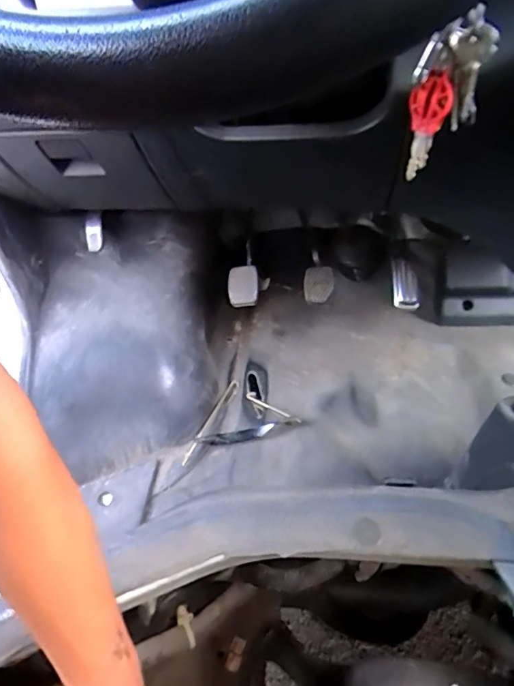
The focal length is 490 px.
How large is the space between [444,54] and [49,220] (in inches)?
22.26

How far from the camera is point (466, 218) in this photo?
525mm

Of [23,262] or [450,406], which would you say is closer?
[23,262]

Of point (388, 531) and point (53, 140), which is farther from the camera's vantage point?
point (53, 140)

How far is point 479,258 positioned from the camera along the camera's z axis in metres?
0.812

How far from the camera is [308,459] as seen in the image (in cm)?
71.9

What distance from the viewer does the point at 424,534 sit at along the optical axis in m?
0.396

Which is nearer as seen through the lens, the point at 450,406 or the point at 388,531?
the point at 388,531

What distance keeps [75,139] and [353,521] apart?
437mm

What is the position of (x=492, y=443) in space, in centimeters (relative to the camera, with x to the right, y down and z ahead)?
(24.5, 10.5, 51.0)

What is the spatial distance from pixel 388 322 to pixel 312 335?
0.145 metres

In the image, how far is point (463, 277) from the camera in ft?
2.770

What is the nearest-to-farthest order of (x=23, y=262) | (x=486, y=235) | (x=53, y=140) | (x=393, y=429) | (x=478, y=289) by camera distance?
(x=53, y=140) → (x=486, y=235) → (x=23, y=262) → (x=393, y=429) → (x=478, y=289)

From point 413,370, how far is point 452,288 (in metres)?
0.161

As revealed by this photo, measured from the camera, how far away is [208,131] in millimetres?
444

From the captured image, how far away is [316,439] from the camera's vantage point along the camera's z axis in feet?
2.451

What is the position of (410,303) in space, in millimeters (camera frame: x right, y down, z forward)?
(259, -66, 823)

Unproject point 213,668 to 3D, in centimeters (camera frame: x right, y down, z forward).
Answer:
(-4.8, 35.6, 53.3)

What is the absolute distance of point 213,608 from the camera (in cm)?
50.7

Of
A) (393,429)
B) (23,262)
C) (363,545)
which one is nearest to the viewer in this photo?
(363,545)

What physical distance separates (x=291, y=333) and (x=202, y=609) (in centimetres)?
53.9

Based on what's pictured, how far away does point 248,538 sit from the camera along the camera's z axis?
1.325 ft

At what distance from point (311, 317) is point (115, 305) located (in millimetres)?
386
